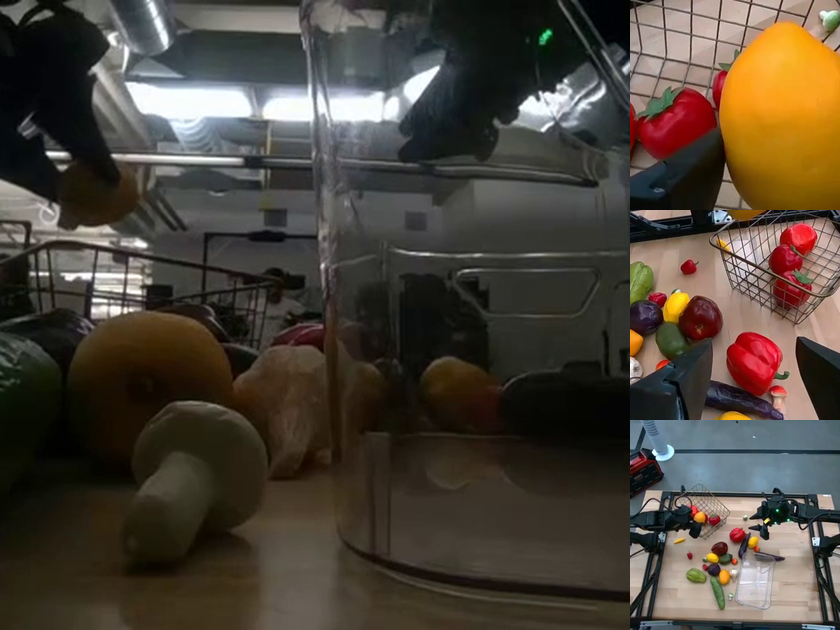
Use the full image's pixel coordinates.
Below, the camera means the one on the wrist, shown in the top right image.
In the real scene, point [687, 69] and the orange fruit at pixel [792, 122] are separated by 25.3 centimetres, point to point.
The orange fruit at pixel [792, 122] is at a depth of 8.0 centimetres.
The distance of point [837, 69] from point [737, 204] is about 21.1 centimetres.
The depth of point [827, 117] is 7.9 centimetres.
